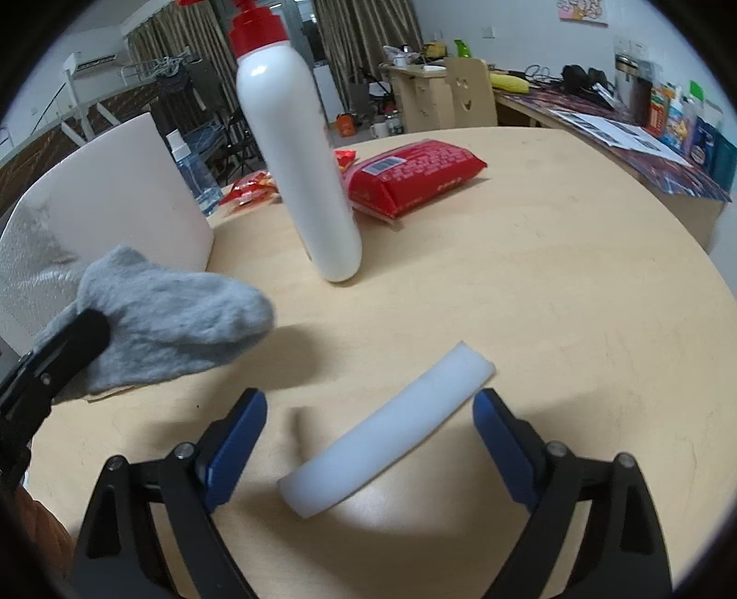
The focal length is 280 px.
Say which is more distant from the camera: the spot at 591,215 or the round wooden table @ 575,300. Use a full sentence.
Comparing how far the spot at 591,215 and the round wooden table @ 575,300 are from the camera, the farther is the spot at 591,215.

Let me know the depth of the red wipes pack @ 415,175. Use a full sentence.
From the lens, the red wipes pack @ 415,175 is about 18.5 cm away.

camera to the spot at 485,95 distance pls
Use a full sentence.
The camera is separated from the spot at 485,95 by 49.1 cm.

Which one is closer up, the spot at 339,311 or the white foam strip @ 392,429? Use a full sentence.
Between the white foam strip @ 392,429 and the spot at 339,311, the nearer to the camera turns out to be the white foam strip @ 392,429.

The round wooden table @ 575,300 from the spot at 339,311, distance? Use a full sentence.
The spot at 339,311 lies at a distance from the round wooden table @ 575,300 of about 13.7 cm.

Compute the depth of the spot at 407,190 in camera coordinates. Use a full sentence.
Measured from the camera, the spot at 407,190 is 18.6 cm away.

